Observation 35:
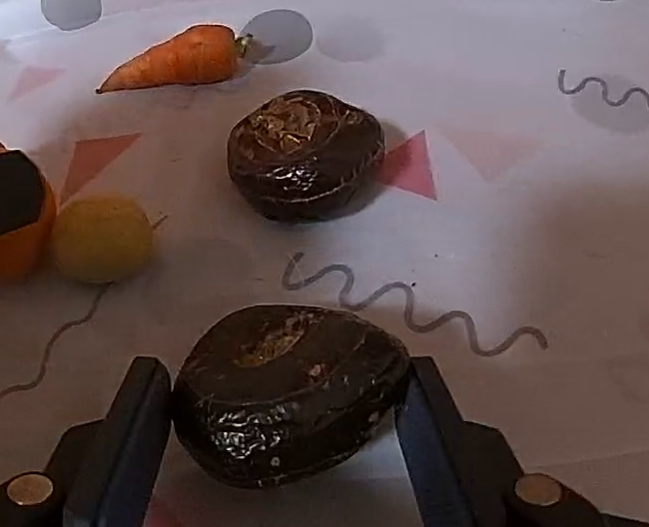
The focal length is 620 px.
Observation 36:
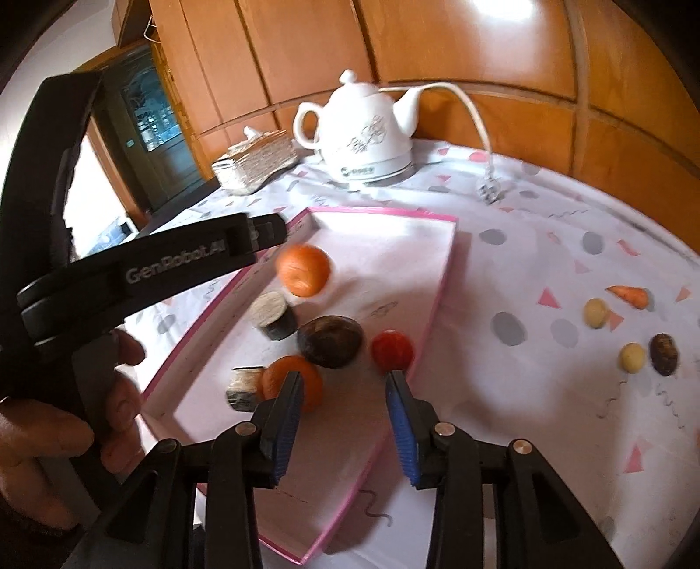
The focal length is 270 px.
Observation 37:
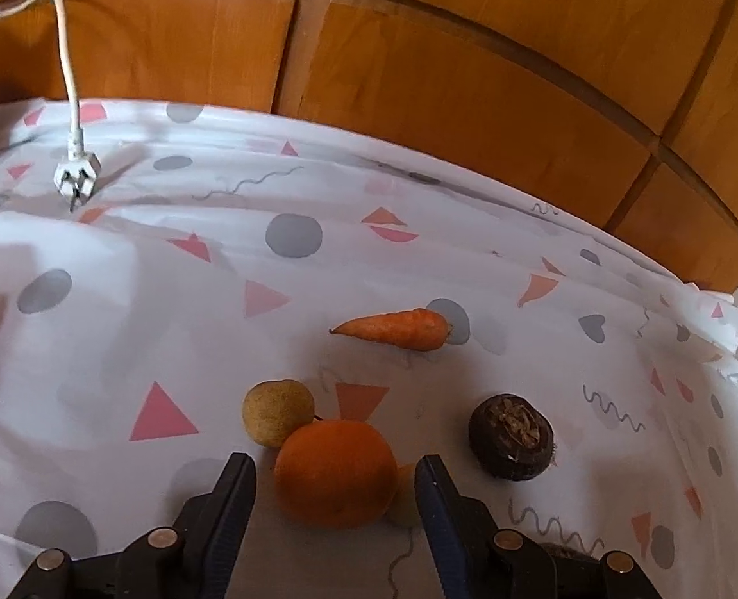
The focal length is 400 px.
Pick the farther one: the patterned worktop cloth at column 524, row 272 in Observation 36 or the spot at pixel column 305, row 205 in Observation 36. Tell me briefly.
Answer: the spot at pixel column 305, row 205 in Observation 36
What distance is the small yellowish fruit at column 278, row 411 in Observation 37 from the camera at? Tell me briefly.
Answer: I'd say 129 mm.
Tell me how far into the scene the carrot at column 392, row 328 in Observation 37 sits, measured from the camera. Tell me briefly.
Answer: 193 mm from the camera.
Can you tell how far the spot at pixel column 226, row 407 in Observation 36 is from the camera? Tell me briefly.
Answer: It's about 186 mm away.
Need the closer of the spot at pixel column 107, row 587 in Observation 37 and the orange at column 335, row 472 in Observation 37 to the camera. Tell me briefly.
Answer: The spot at pixel column 107, row 587 in Observation 37 sits closer.
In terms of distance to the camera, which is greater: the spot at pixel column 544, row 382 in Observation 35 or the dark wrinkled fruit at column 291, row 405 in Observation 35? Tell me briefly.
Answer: The spot at pixel column 544, row 382 in Observation 35.
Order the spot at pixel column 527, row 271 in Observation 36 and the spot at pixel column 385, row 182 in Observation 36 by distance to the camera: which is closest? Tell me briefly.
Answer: Going with the spot at pixel column 527, row 271 in Observation 36.
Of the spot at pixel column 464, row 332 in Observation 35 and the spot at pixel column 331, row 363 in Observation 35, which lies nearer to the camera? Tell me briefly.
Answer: The nearer one is the spot at pixel column 331, row 363 in Observation 35.
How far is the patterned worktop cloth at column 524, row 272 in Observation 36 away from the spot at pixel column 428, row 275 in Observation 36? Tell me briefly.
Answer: 96 mm
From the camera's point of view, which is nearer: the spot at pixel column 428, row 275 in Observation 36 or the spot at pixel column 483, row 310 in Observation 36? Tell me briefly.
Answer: The spot at pixel column 483, row 310 in Observation 36 is nearer.
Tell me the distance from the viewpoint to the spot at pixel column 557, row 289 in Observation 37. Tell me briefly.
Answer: Close to 253 mm.
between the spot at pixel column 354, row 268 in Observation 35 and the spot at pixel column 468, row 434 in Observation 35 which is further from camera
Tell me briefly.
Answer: The farther one is the spot at pixel column 354, row 268 in Observation 35.
